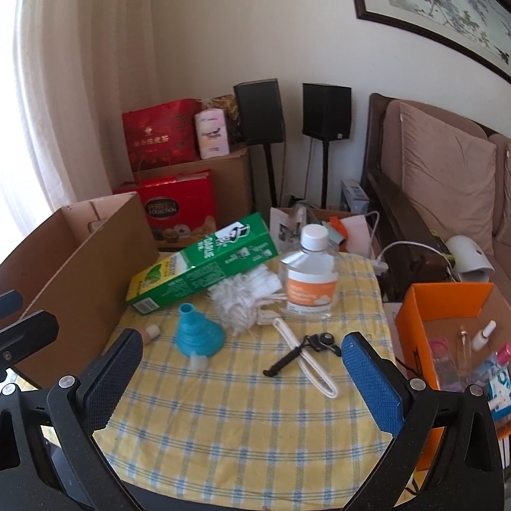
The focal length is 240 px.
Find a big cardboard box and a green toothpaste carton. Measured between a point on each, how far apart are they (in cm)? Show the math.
Big cardboard box: at (91, 267), depth ≈ 28.7 cm
Green toothpaste carton: at (201, 264), depth ≈ 31.4 cm
Offset in the image plane ≈ 15.4 cm
Depth offset = 31.4 − 28.7 = 2.7 cm
Straight-line distance = √(offset in the image plane² + depth offset²) = √(15.4² + 2.7²) = 15.6 cm
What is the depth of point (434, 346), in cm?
31.6
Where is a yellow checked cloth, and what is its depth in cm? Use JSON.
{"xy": [248, 405], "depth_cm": 23.9}
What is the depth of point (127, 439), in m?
0.202
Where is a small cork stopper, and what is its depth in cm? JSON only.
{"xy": [152, 332], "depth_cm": 31.5}
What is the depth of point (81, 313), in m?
0.267
